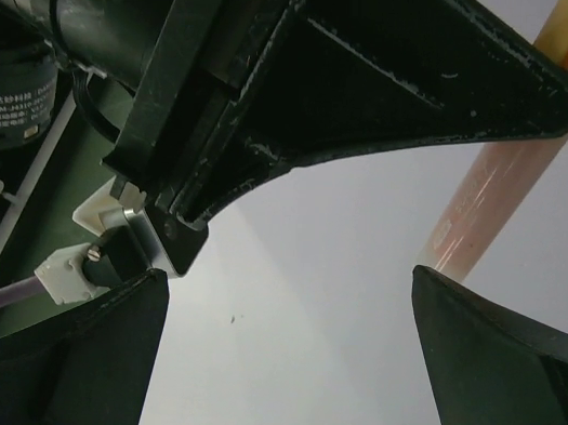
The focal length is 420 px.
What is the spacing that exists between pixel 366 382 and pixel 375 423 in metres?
0.052

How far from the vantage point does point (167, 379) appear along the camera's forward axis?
0.716 m

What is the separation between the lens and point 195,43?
103 mm

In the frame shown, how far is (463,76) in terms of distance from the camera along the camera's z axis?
0.114 m

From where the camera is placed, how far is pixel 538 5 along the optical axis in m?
0.556

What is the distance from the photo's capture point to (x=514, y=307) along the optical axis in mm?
525

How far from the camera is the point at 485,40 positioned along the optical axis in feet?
0.356

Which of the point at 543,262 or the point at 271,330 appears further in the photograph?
the point at 271,330

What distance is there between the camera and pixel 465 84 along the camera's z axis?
0.378 ft

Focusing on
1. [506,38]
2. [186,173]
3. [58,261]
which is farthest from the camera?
[58,261]

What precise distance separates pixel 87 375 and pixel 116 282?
0.273 feet

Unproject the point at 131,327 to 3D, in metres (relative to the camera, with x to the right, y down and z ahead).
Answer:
(-0.042, 0.032, 0.116)

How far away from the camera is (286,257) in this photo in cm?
71.8

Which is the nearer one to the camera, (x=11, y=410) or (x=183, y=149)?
(x=11, y=410)

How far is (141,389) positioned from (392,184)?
2.008 ft

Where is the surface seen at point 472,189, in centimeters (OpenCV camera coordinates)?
(6.6, -0.8, 14.6)

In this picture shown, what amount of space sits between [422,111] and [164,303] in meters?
0.104

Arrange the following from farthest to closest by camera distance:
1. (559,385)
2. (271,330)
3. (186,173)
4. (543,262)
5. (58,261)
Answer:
1. (271,330)
2. (543,262)
3. (58,261)
4. (186,173)
5. (559,385)

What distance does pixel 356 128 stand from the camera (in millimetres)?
126

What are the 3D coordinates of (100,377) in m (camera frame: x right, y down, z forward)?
(-0.043, 0.039, 0.097)

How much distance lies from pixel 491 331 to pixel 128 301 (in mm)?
91

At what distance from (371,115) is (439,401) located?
85 mm
